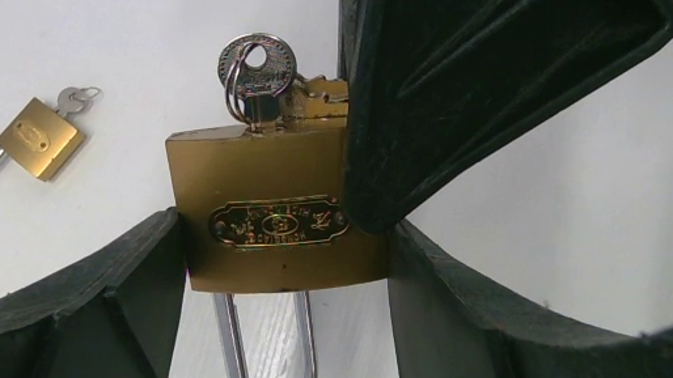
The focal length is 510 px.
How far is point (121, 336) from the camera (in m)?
0.099
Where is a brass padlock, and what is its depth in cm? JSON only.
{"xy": [258, 187], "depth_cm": 13.5}
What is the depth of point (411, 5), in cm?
10.5
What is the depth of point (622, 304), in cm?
26.8
